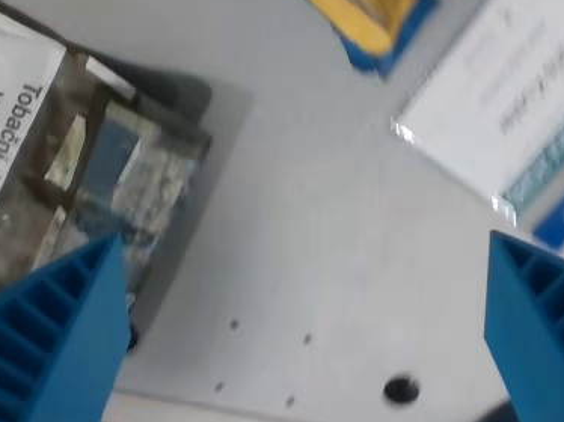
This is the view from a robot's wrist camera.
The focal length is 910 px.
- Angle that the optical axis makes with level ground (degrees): 68
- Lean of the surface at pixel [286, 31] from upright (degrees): 90
